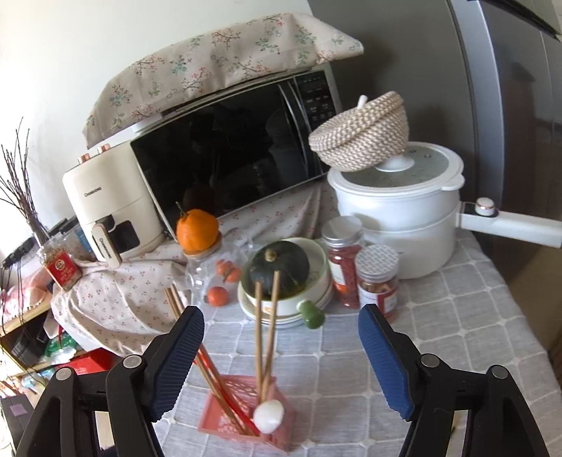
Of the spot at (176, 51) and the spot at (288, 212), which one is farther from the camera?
The spot at (288, 212).
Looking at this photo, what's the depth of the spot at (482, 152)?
380 mm.
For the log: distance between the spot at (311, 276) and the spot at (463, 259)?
293 mm.
